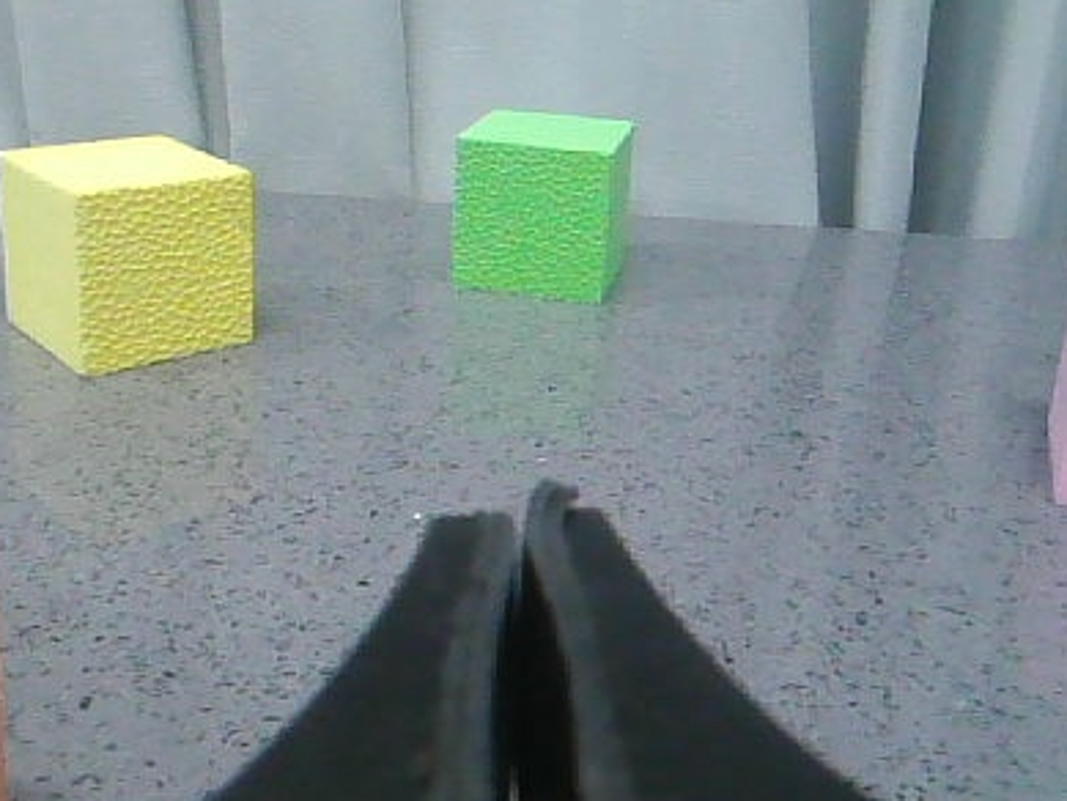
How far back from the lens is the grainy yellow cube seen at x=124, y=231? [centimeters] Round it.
Around 42 cm.
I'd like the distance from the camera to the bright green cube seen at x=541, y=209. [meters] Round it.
I'd estimate 0.51 m.
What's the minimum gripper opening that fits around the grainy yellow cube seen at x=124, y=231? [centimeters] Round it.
8 cm wide.
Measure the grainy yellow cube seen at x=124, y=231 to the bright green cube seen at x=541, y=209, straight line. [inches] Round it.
My estimate is 6 in.
